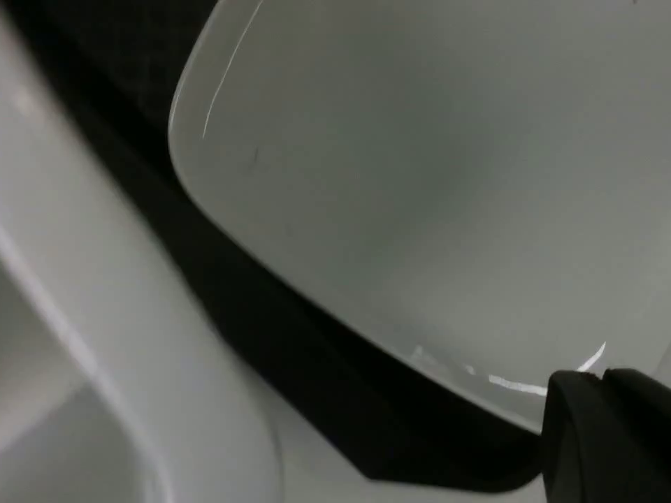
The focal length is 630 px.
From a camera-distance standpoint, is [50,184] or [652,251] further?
[652,251]

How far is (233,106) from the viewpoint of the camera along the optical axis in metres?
0.257

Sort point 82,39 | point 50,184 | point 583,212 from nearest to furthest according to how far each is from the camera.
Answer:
point 50,184
point 82,39
point 583,212

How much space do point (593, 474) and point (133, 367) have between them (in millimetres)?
78

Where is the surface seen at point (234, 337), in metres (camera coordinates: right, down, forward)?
(-0.041, 0.035, 0.257)

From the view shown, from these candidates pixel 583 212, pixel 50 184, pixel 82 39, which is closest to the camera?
pixel 50 184

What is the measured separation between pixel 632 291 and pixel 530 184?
0.075 meters

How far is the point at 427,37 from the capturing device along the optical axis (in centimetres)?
27.1

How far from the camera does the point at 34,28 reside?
242 millimetres

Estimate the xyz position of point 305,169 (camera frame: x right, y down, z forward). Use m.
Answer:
(-0.013, -0.034, 0.264)

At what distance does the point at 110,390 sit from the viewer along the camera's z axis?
0.113 metres

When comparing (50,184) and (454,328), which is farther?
(454,328)

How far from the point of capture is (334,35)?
26.4cm

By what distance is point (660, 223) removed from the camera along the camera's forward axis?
299 millimetres

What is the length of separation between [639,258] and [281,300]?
0.566 feet

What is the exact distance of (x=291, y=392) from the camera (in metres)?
0.263

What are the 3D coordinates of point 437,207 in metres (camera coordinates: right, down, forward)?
(0.045, -0.019, 0.277)

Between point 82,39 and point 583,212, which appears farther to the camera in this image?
point 583,212

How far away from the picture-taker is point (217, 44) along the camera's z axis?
255 mm

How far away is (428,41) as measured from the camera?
271 mm

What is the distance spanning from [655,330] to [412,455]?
13.7 centimetres

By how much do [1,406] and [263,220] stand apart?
0.397 feet

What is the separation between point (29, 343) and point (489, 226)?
7.67 inches
